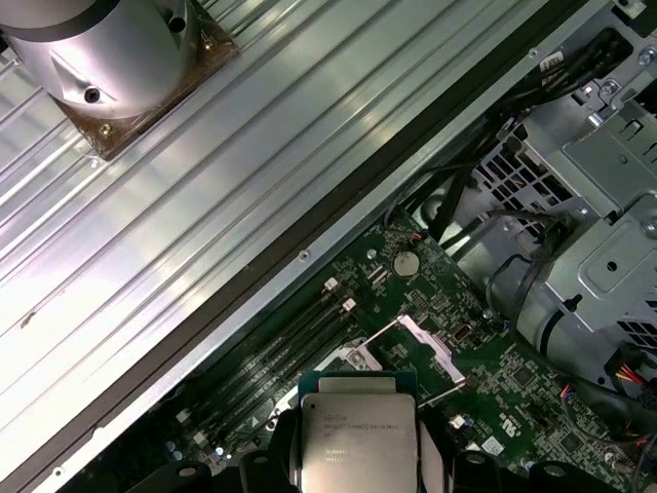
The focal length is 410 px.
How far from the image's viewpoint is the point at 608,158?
24.2 cm

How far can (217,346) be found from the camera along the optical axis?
0.568 feet

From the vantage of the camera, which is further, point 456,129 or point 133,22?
point 133,22

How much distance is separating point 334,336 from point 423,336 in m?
0.074

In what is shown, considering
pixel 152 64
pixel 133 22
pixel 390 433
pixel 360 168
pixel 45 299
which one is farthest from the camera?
pixel 45 299

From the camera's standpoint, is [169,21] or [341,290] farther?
[169,21]

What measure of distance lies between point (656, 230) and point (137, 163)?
39.6cm

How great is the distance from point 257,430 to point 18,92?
1.246 feet

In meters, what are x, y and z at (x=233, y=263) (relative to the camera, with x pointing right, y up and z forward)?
(-0.082, -0.010, 0.358)

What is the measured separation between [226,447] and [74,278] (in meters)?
0.202

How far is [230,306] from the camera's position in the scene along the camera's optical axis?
0.174m

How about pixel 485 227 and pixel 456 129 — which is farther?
pixel 485 227

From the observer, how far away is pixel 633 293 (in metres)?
0.232

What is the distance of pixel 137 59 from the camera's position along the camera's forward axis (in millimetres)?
317

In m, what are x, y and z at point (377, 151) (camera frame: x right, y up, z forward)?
(0.022, 0.044, 0.179)

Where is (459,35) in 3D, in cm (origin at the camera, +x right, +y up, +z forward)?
(12.2, 20.0, 37.1)

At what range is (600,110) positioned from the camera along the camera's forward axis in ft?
0.776

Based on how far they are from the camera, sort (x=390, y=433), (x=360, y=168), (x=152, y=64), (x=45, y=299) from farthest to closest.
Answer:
(x=45, y=299)
(x=152, y=64)
(x=360, y=168)
(x=390, y=433)

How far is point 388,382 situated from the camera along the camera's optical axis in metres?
0.161

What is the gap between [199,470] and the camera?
108 millimetres

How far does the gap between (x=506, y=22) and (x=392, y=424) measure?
1.254 ft

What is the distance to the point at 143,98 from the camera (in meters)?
0.349

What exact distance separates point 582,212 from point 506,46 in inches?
4.82
